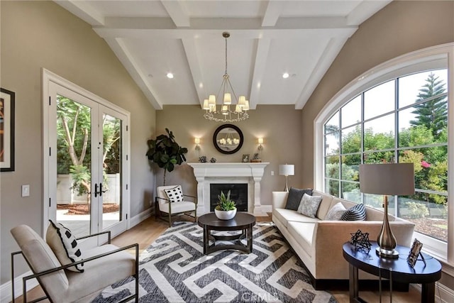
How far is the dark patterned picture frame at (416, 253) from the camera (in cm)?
179.0
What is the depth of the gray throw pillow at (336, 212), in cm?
300.8
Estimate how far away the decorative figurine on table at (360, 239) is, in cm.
211.9
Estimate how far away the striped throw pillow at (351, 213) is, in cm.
270.1
